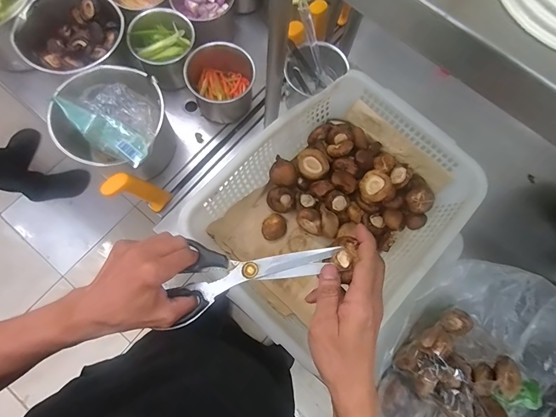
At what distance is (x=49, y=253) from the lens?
1425 mm

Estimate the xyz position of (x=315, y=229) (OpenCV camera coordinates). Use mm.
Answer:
(63, 34, 533)

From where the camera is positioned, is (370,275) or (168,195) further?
(168,195)

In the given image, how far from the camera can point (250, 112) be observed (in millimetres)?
655

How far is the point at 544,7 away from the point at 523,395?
1.653ft

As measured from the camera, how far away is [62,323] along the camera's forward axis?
309 millimetres

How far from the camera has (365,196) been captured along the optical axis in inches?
20.80

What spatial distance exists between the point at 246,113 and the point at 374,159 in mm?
271

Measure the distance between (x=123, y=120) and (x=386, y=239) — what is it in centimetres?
44.7

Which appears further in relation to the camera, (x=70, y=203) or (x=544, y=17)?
(x=70, y=203)

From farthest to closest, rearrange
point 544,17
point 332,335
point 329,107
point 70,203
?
point 70,203 > point 329,107 > point 332,335 > point 544,17

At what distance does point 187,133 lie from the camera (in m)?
0.624

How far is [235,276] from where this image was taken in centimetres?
35.0

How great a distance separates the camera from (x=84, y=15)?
1.939ft

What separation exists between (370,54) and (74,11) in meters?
0.580

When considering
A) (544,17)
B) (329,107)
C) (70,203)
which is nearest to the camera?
(544,17)

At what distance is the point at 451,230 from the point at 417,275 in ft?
0.295

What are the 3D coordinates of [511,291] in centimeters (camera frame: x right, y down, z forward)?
(36.3, 12.9, 50.3)

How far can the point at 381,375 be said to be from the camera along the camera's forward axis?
1.649 feet

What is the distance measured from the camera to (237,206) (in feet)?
1.799

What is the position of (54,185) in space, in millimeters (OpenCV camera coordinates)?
(-952, -97, 1378)

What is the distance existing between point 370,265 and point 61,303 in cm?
30.7
